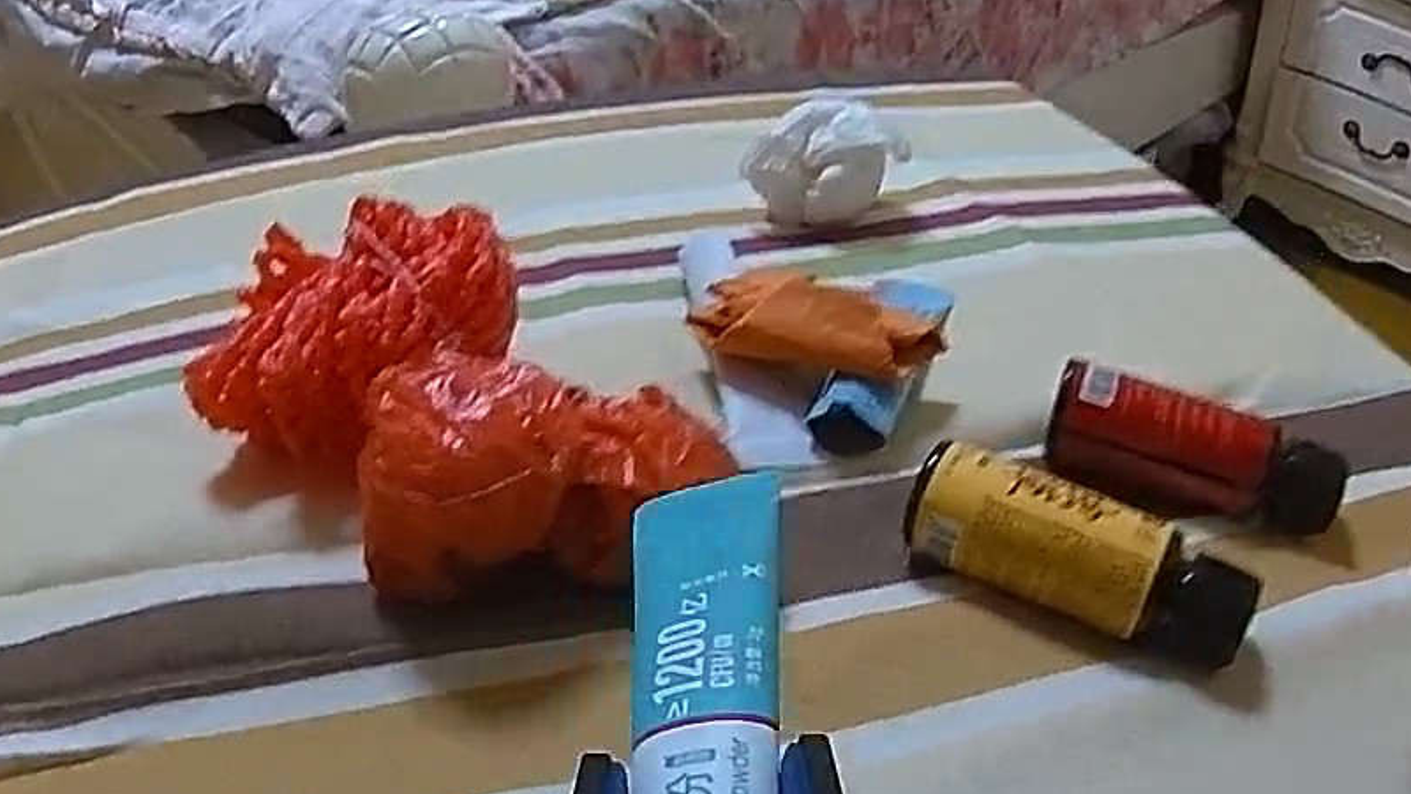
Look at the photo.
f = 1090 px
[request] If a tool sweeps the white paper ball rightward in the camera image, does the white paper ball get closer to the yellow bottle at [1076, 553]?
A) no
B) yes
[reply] B
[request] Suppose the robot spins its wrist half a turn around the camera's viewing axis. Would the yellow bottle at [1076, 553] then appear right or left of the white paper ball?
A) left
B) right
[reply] A
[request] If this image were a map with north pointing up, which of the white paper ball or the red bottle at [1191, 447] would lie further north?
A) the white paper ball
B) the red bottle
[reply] A
